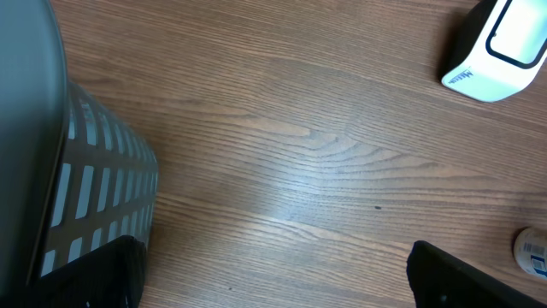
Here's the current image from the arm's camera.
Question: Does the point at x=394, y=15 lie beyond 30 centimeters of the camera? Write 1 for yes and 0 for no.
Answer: 1

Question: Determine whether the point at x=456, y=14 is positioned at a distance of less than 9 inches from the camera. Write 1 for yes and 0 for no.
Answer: 0

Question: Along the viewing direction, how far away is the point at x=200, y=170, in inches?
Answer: 13.7 inches

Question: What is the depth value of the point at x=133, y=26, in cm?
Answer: 35.4 centimeters

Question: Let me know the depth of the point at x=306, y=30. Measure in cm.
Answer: 37.9 centimeters

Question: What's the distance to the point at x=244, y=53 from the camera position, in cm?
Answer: 36.7 centimeters

